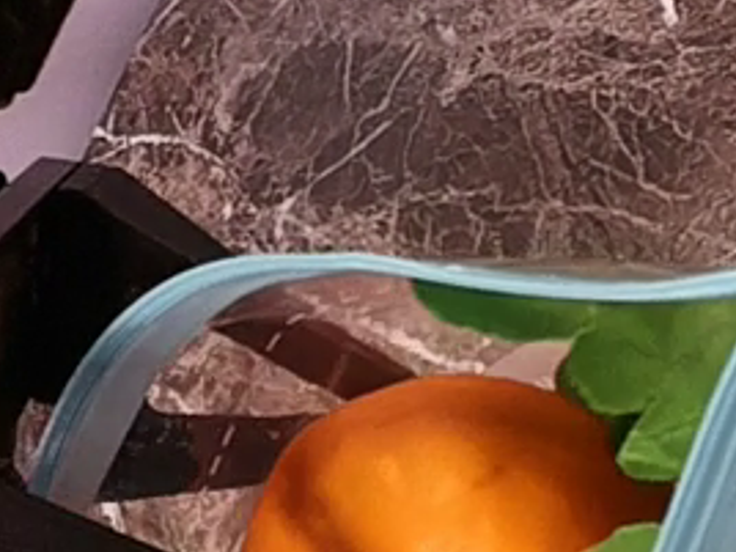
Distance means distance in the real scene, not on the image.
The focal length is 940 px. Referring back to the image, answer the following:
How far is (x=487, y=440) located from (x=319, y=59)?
1.050 ft

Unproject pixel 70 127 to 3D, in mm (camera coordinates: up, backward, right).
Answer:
(93, -567, -187)

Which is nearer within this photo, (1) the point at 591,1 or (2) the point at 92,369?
(2) the point at 92,369

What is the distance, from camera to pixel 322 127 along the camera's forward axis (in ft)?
1.288

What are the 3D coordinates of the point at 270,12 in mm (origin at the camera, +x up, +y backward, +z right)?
(130, -455, -50)

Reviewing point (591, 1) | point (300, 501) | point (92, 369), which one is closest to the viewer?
point (300, 501)

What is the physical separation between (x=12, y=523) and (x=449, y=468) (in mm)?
53

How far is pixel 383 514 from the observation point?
0.118 meters

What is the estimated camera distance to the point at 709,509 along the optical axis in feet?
0.265

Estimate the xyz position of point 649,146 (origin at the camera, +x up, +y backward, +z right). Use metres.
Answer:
(0.040, -0.275, 0.084)

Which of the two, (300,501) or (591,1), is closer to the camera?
(300,501)

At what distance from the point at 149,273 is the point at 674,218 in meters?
0.162

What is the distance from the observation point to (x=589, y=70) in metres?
0.300

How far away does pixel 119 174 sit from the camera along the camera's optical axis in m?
0.171

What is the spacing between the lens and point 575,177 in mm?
292

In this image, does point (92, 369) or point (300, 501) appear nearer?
point (300, 501)

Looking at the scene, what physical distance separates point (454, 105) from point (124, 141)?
0.253 m

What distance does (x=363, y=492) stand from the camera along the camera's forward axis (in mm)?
121

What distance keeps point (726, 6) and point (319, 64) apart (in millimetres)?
193

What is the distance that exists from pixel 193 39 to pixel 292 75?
112mm

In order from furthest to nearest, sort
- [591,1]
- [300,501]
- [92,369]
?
[591,1], [92,369], [300,501]

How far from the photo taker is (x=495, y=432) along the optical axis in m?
0.117

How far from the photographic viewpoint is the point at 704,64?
269mm
